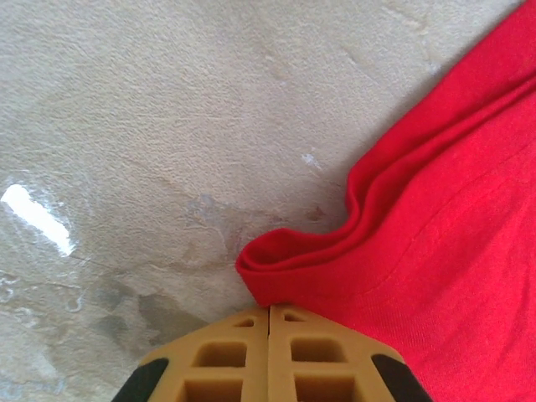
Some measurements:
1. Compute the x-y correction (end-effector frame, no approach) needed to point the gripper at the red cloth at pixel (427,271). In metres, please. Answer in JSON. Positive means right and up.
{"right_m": 0.047, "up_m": 0.011}
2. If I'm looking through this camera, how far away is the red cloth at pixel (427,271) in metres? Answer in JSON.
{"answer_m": 0.096}
